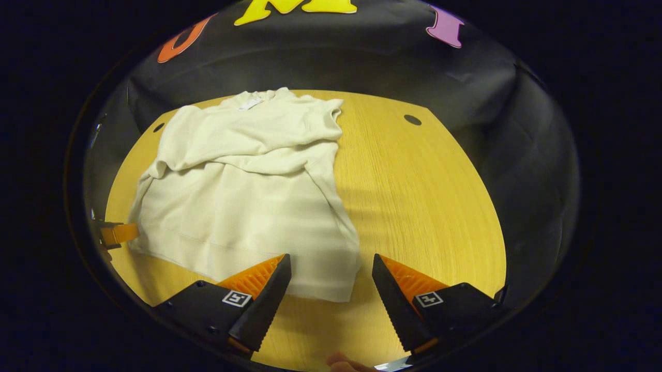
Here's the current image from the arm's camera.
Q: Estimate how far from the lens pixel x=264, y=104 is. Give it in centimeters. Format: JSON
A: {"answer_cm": 33.9}
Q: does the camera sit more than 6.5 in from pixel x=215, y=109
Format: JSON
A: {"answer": true}
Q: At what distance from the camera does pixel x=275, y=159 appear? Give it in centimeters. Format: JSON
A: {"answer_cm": 21.8}
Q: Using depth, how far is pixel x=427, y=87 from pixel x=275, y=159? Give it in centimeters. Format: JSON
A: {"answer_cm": 58.1}
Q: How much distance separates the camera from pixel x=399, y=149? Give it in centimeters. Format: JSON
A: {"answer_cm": 29.6}
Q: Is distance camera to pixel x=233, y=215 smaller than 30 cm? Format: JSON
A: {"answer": true}
